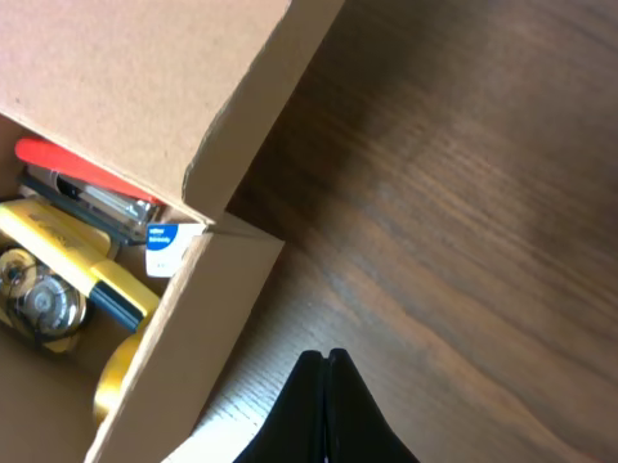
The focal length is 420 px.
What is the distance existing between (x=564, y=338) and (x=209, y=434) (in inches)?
7.99

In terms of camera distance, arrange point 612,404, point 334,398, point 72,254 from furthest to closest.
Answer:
point 72,254, point 612,404, point 334,398

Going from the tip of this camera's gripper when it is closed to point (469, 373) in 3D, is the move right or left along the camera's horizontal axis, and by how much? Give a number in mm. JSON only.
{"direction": "right", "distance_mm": 82}

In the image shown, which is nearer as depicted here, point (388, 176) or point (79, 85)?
point (79, 85)

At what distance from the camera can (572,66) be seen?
215mm

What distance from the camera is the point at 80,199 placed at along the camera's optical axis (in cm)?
26.4

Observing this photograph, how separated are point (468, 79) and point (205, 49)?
0.145 metres

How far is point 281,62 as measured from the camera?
0.134 metres

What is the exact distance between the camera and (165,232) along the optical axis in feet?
0.803

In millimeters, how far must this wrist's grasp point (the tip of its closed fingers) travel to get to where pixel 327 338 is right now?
142

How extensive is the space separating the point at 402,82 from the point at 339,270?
0.112m

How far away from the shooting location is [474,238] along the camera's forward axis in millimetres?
221

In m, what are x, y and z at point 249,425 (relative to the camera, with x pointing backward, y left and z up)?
(-0.241, 0.034, -0.112)

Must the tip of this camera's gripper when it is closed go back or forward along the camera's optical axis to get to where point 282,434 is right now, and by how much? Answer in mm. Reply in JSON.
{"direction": "back", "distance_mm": 36}

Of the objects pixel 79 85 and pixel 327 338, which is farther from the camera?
pixel 327 338

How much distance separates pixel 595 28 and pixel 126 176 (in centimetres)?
24.2

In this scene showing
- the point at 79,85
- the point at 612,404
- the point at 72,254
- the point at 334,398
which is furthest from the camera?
the point at 72,254

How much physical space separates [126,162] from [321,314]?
131mm

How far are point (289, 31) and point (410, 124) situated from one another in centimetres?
12.1

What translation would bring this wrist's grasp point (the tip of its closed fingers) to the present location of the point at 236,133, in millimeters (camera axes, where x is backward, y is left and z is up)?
(-33, 24, 65)

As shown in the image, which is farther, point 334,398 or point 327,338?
point 327,338

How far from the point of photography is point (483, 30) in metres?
0.226

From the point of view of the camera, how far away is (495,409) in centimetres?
21.3

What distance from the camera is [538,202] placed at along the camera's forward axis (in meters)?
0.215

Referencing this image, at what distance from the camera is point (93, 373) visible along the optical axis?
0.860ft

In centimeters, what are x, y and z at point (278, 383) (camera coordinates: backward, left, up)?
(-23.9, 1.7, -8.7)

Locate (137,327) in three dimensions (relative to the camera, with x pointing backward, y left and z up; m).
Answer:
(-0.228, 0.093, -0.052)
